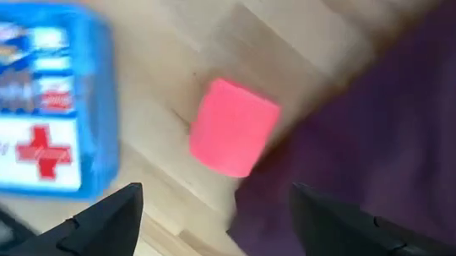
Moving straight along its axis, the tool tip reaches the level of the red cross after eight centimetres.
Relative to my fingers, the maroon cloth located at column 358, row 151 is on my right.
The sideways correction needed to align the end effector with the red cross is eleven centimetres left.
